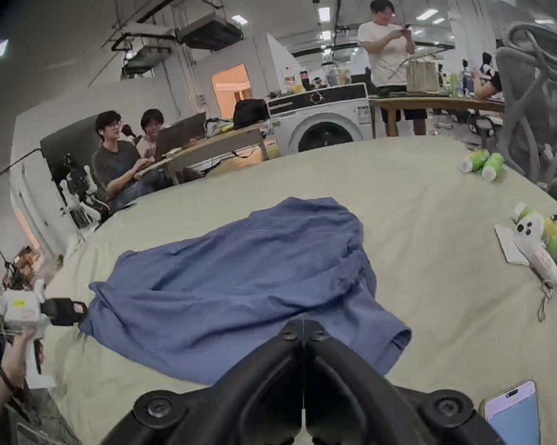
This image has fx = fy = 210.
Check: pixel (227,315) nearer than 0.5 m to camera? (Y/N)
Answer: Y.
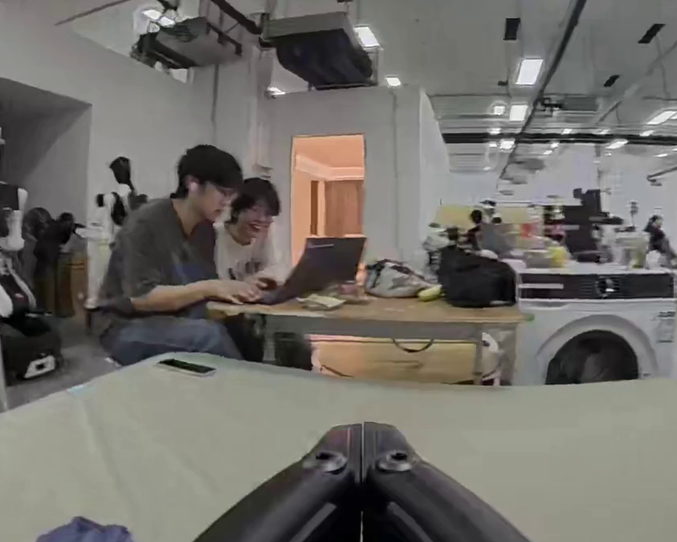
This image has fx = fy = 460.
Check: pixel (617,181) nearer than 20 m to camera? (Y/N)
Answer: Y.
